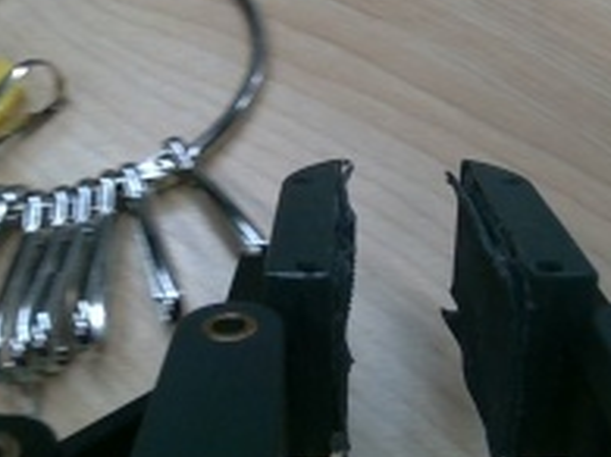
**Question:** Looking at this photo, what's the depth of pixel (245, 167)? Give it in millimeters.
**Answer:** 146 millimeters

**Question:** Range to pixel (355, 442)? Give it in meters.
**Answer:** 0.118 meters

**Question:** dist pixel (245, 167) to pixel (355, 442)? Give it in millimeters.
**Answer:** 60 millimeters

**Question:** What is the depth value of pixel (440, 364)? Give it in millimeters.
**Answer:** 123 millimeters

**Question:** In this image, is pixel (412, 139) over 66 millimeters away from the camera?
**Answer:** yes

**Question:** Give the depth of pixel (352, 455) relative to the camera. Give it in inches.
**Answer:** 4.6 inches

